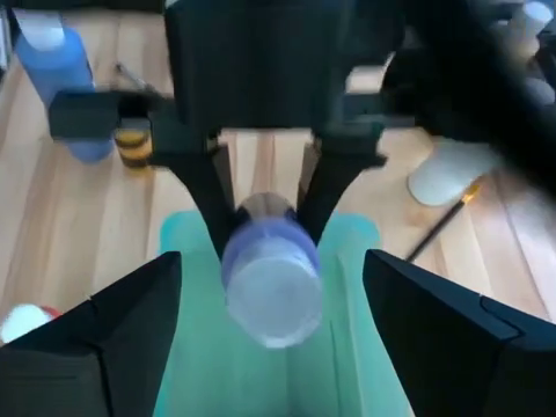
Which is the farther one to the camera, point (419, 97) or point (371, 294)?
point (419, 97)

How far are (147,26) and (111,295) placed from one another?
50.9cm

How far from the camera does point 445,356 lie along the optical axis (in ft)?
0.249

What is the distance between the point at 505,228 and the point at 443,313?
43.0 centimetres

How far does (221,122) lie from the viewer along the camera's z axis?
0.333ft

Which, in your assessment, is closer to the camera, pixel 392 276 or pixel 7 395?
pixel 7 395

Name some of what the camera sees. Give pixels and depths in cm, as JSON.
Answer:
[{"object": "pale cap", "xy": [273, 287], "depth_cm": 10.3}]

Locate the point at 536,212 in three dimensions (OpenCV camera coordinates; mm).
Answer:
(300, 5, 462)

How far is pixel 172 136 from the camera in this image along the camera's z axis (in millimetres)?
152

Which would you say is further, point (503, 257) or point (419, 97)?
point (503, 257)

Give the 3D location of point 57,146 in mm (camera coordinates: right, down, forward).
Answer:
(-239, -67, 387)

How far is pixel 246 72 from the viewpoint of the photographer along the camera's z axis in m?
0.095

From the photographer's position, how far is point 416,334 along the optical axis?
0.085 meters

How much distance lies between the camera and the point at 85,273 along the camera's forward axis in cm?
33.6

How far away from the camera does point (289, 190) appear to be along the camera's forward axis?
0.415 m

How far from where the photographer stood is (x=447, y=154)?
0.378m

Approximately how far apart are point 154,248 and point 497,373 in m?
0.334

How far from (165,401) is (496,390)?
303mm
